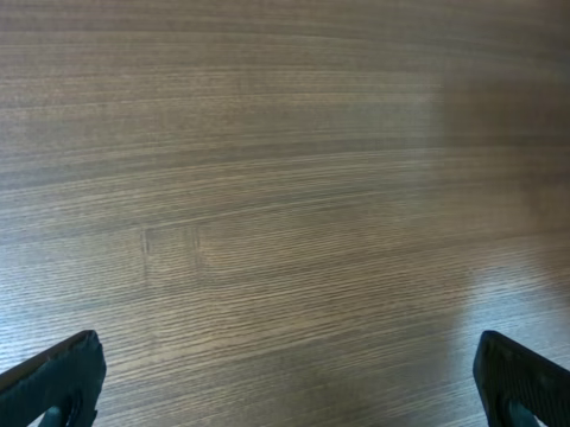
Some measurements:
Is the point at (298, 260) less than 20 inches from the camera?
yes
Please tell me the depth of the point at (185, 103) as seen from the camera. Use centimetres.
33 centimetres, roughly.
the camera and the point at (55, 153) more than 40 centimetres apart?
no
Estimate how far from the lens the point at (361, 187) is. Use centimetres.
The point at (361, 187) sits about 34 centimetres away.
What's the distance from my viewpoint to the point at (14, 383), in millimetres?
Somewhere near 67 millimetres.
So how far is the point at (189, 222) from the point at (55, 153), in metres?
That's roughly 0.11 metres.
